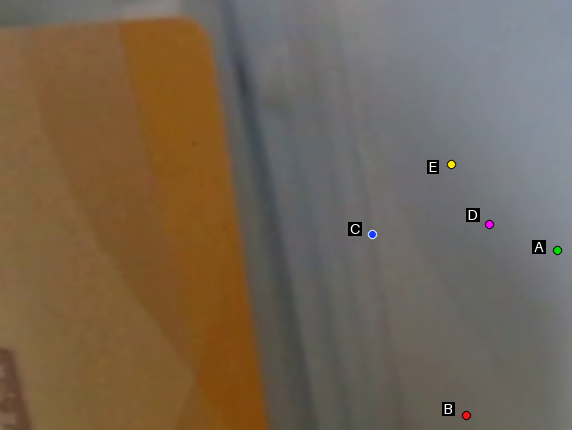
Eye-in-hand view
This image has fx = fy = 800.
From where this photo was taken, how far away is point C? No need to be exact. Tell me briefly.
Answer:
The z-distance from the camera to point C is 9 centimetres.
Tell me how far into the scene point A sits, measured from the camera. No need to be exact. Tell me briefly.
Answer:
Relative to the camera, point A sits at a depth of 9 centimetres.
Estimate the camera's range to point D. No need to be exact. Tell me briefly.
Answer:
The estimated depth of point D from the camera is 9 centimetres.
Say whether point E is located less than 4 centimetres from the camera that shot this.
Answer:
No
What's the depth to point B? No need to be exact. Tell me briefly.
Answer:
In camera coordinates, point B has a depth of 9 centimetres.
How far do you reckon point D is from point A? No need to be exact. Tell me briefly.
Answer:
The Euclidean distance from point D to point A measures 1 centimetre.
